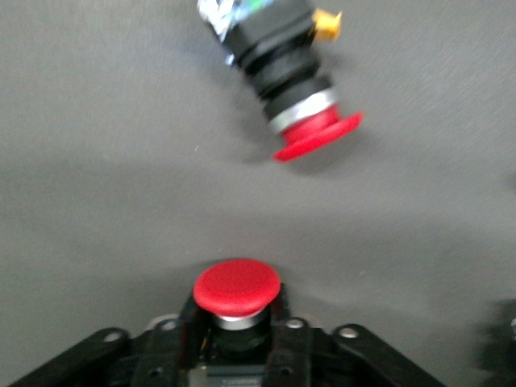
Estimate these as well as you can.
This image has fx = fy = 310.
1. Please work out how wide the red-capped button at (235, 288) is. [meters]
0.036 meters
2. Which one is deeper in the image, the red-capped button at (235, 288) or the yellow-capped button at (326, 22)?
the red-capped button
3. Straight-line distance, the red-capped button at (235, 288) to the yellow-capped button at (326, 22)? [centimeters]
11.0 centimeters
